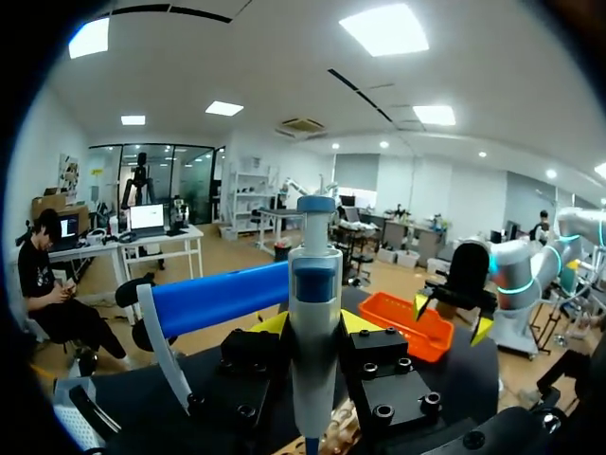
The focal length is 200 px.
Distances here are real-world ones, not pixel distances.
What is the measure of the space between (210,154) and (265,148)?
5.770 ft

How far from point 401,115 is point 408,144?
1379mm

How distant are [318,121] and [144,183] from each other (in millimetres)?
3326

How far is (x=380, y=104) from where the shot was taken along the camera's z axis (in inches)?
95.00

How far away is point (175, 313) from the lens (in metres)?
0.205

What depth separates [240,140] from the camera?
4.197 m

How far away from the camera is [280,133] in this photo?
4.230m

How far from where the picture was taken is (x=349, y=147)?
5.068 m

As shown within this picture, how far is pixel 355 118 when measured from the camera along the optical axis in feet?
10.294

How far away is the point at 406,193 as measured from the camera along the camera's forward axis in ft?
16.025

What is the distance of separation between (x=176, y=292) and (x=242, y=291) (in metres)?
0.101

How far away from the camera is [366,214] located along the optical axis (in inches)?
209.95

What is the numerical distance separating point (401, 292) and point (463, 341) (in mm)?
2178

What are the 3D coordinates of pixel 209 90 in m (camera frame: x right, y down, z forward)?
(-1.516, -2.164, 2.081)

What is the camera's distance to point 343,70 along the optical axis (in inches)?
65.88

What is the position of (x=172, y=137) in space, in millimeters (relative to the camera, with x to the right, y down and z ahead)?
(-3715, -2644, 3899)

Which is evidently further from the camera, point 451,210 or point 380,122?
point 451,210

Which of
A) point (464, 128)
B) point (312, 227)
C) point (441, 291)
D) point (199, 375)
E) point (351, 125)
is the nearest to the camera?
point (312, 227)

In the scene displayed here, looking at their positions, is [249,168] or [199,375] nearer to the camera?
[199,375]

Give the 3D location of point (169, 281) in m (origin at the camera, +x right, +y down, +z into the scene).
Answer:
(-1.821, 0.553, 2.037)

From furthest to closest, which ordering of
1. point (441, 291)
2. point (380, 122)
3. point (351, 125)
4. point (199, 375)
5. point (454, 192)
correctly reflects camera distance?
point (454, 192), point (351, 125), point (380, 122), point (199, 375), point (441, 291)

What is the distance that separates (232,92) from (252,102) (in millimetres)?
479

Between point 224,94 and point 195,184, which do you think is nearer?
point 224,94
